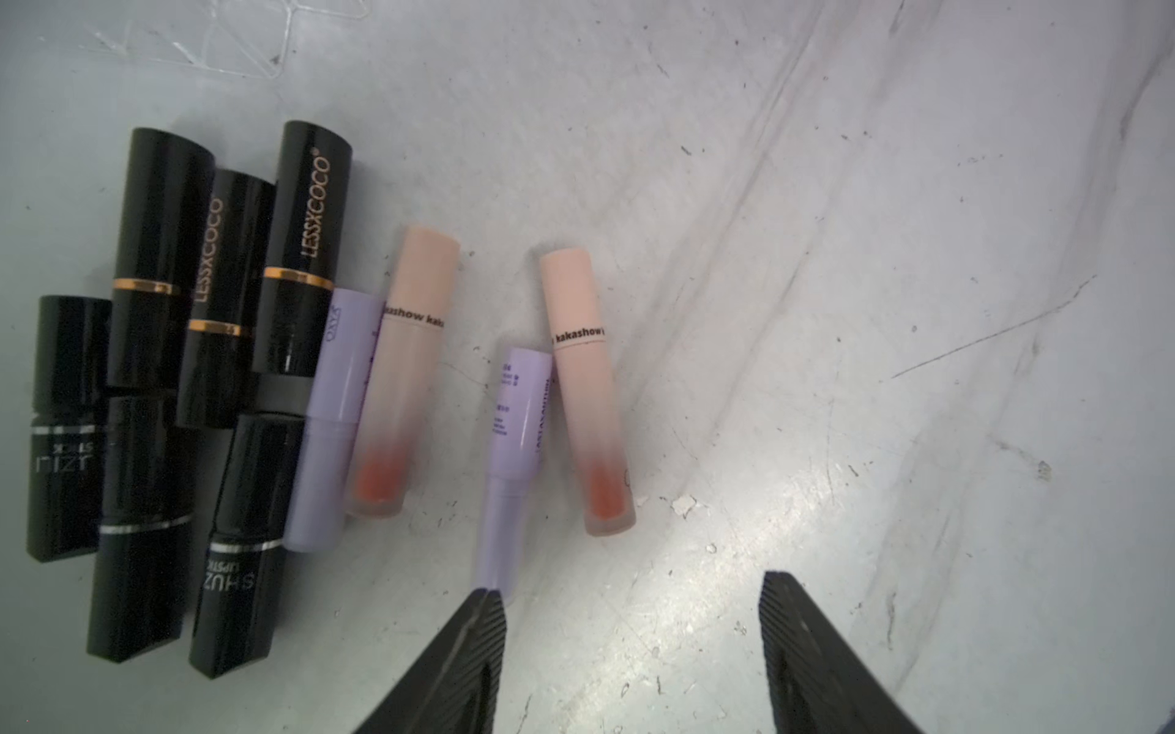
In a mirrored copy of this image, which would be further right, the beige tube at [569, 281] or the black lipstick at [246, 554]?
The black lipstick

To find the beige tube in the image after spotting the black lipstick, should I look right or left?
Right

